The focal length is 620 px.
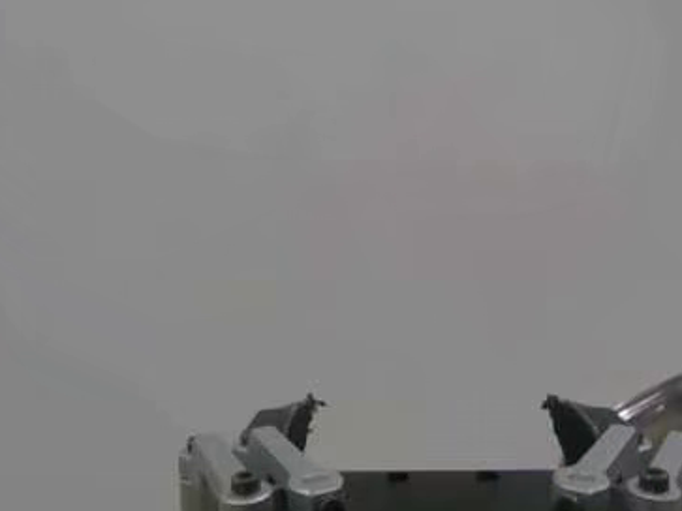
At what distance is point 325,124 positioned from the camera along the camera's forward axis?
26.37 inches

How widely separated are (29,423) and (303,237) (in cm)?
34.0

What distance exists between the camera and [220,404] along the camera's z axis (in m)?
0.65

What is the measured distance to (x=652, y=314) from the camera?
0.64 m

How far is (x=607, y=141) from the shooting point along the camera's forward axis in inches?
25.90

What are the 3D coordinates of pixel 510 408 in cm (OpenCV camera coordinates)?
(18.0, 16.2, 63.8)

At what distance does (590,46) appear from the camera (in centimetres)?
66.9

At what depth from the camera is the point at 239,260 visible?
0.66m

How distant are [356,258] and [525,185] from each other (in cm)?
20.0

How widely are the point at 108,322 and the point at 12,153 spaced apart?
0.20 meters

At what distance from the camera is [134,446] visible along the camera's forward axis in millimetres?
655

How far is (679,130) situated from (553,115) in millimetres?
144

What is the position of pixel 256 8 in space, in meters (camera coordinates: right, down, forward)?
(-0.089, -0.266, 0.681)

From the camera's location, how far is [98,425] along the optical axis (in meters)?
0.66

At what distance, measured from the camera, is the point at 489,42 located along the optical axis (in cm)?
67.3

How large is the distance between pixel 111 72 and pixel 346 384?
41.0 centimetres

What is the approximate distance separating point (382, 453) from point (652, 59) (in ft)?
1.73

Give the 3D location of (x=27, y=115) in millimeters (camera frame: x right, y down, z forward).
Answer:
(-324, -145, 675)
